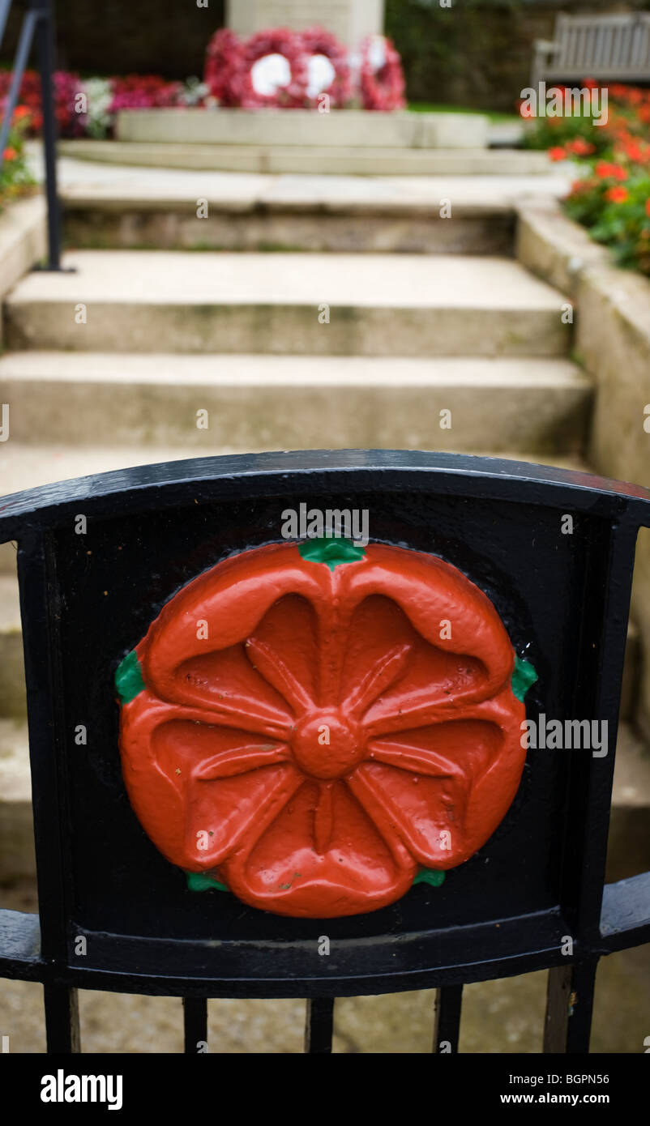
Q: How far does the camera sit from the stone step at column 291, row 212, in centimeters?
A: Roughly 408.0 centimeters.
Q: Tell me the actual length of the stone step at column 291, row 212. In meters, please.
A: Around 1.335 meters long.
